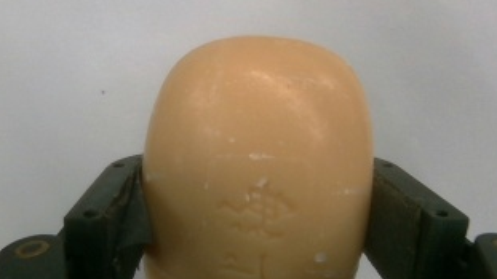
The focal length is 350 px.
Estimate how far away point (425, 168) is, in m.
0.15
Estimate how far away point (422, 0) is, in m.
0.15
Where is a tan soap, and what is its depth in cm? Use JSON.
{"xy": [258, 160], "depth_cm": 7.5}
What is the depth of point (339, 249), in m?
0.08
